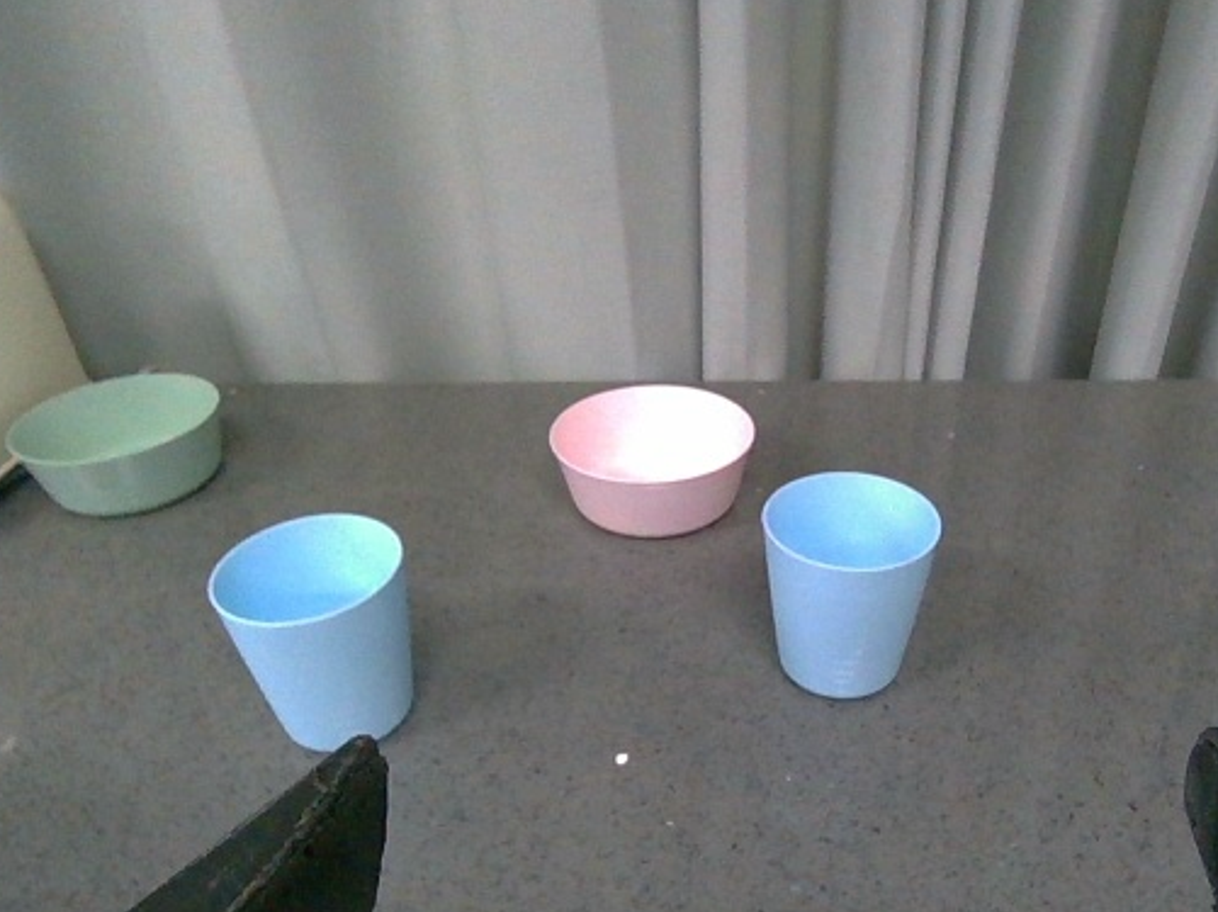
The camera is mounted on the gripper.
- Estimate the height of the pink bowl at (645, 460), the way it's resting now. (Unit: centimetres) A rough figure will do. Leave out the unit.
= 5
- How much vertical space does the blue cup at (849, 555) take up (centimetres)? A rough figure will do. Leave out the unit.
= 8
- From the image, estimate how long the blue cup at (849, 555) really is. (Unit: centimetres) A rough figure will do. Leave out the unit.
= 10
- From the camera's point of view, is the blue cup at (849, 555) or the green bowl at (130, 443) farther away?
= green bowl
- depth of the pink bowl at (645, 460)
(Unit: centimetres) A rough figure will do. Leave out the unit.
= 63
